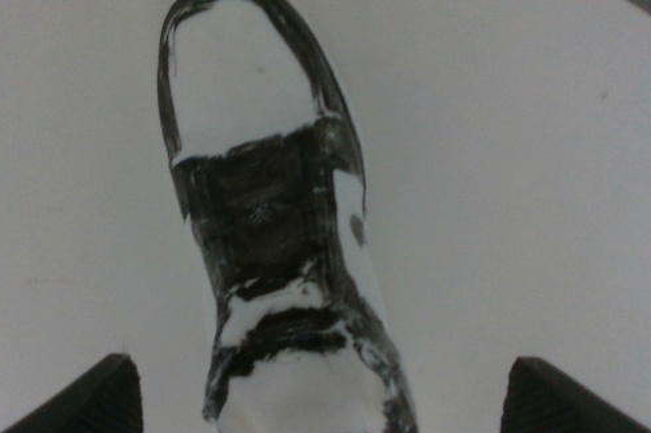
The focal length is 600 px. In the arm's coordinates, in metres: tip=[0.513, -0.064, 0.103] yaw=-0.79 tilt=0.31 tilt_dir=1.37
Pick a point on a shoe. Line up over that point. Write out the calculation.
Shoe: pixel (280, 253)
Going straight down, the gripper lands at: (333, 363)
Error right in the image ≈ -0.015 m
Error up in the image ≈ 0.023 m
Image right, in the arm's axes = (cos(yaw), sin(yaw)) = (cos(-0.79), sin(-0.79)) = (0.704, -0.710)
Image up, in the arm's axes = (-sin(yaw), cos(yaw)) = (0.710, 0.704)
Move = error right × image right + error up × image up = -0.015 × (0.704, -0.710) + 0.023 × (0.710, 0.704) = (0.006, 0.027) m
Target = tip + move = (0.513, -0.064) + (0.006, 0.027) = (0.519, -0.037) m
Distance to move = √(0.006² + 0.027²) = 0.028 m
Lined up to begin with (within 0.02 m)? 0.028 ≥ 0.02, so no
